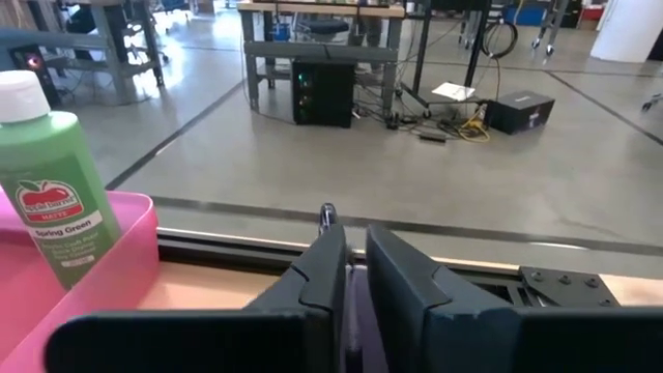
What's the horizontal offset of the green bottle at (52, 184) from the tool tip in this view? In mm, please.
Left 178 millimetres.
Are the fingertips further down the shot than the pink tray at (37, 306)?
No.
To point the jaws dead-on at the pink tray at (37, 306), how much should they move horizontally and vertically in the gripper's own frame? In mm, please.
Left 230 millimetres and down 119 millimetres.
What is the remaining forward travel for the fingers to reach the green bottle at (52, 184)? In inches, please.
3.6 inches.
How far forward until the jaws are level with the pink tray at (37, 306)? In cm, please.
10.6 centimetres.
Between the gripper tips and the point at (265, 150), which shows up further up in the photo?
The point at (265, 150).
